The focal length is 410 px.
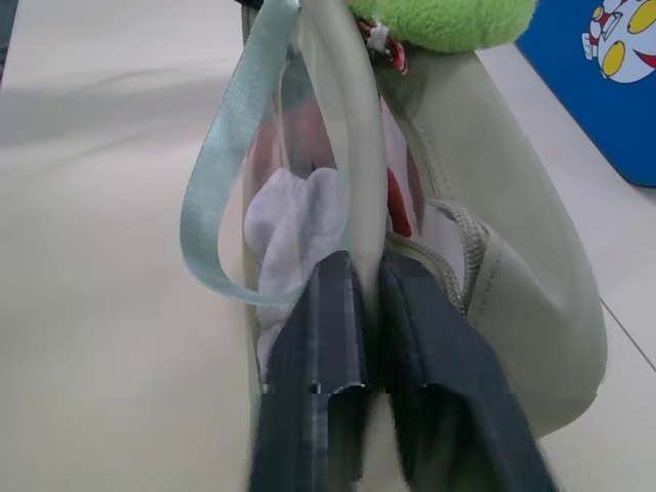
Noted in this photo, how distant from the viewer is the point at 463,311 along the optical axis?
91mm

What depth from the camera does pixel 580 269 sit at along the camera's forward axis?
100 mm

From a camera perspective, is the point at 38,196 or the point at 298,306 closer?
the point at 298,306

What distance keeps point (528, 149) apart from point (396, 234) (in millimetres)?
50

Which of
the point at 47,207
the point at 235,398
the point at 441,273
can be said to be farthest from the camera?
the point at 47,207

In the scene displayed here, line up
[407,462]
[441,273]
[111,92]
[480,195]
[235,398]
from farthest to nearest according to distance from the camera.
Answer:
[111,92], [235,398], [480,195], [441,273], [407,462]

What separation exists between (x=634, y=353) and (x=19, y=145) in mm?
444

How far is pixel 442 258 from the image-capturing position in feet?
0.32

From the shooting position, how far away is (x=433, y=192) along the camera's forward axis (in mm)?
124

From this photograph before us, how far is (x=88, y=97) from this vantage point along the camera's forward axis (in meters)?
0.33

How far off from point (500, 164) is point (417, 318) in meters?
0.07

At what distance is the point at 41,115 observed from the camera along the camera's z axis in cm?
31.6

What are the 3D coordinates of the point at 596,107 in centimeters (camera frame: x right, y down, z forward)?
(24.7, -12.4, 36.3)

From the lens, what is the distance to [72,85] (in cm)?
34.2

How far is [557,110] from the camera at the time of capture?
401mm

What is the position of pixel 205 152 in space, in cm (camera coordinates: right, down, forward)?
(-5.4, -4.3, 18.8)

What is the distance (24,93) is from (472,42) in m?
0.36

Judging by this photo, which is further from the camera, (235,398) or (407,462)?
(235,398)

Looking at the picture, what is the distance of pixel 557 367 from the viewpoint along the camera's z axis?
93 millimetres

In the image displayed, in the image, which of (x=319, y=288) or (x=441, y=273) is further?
(x=441, y=273)

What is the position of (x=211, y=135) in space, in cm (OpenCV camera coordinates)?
(-5.2, -5.1, 19.0)

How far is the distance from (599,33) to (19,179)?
18.87 inches

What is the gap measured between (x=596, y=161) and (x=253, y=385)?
35.1 cm
